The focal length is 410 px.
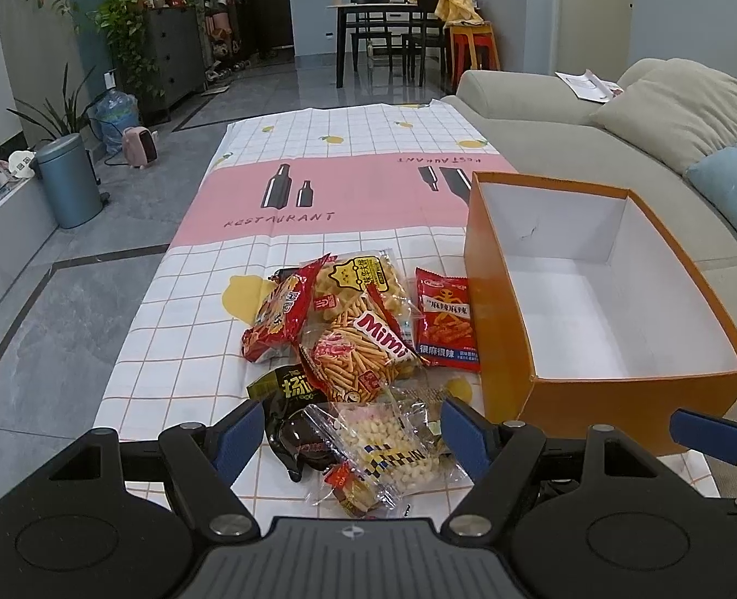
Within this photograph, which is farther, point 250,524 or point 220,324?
point 220,324

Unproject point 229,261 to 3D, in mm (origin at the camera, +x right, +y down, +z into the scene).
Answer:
(-179, -50, 507)

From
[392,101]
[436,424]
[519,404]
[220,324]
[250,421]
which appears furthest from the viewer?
[392,101]

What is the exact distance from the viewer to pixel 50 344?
956mm

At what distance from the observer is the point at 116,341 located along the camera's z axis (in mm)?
963

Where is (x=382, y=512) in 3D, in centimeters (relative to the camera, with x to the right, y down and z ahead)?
(1.1, 14.5, 25.3)

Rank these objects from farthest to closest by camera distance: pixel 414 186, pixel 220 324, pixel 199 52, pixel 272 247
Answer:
pixel 199 52 → pixel 414 186 → pixel 272 247 → pixel 220 324

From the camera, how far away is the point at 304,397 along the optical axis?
294 mm

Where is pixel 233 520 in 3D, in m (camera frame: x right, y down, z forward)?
(-0.023, 0.038, 0.060)

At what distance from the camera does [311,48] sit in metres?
4.334

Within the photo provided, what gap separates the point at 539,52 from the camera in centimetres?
218.1

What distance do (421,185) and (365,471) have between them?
20.45 inches

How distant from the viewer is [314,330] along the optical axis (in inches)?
13.30

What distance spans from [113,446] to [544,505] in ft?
0.294

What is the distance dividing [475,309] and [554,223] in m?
0.151

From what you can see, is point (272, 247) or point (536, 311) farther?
point (272, 247)

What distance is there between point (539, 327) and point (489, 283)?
104 millimetres

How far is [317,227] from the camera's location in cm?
56.3

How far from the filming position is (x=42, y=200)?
139.6 cm

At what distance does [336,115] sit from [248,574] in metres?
1.097

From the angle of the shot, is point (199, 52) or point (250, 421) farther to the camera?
point (199, 52)

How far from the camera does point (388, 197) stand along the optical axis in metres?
0.626

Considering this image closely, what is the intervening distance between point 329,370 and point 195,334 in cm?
19.3
